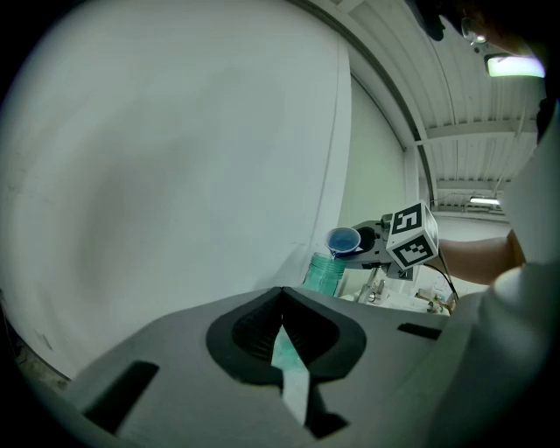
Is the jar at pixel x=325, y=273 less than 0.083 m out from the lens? no
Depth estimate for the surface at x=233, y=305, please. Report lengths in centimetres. 7.4
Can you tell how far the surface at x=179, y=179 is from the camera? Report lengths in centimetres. 19.8
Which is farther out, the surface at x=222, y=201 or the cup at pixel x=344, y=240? cup at pixel x=344, y=240
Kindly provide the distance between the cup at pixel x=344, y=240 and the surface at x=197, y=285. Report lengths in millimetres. 325
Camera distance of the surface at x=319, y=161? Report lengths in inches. 13.5
